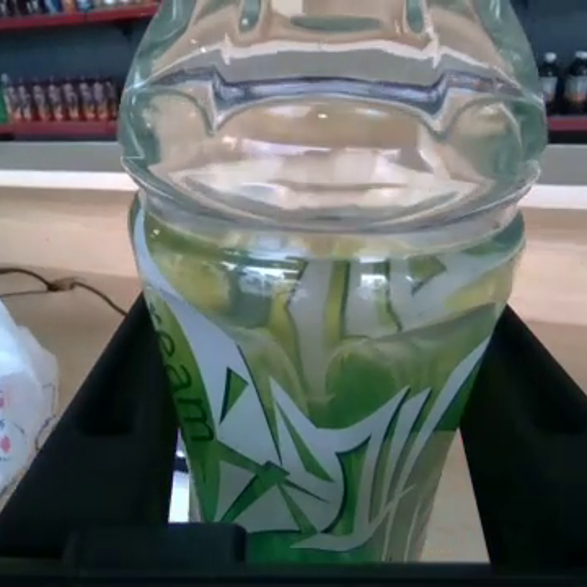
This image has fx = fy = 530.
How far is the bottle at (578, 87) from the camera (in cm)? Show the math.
Actual size: about 20.9 cm
Endpoints: (578, 51), (578, 113)
Size in pixels = 113 - 51 = 62 px
Depth = focal length * actual size / size in pixels = 530 * 20.9 / 62 = 178.7 cm
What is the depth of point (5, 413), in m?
0.393
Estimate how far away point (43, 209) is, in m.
0.699
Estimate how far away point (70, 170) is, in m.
0.574
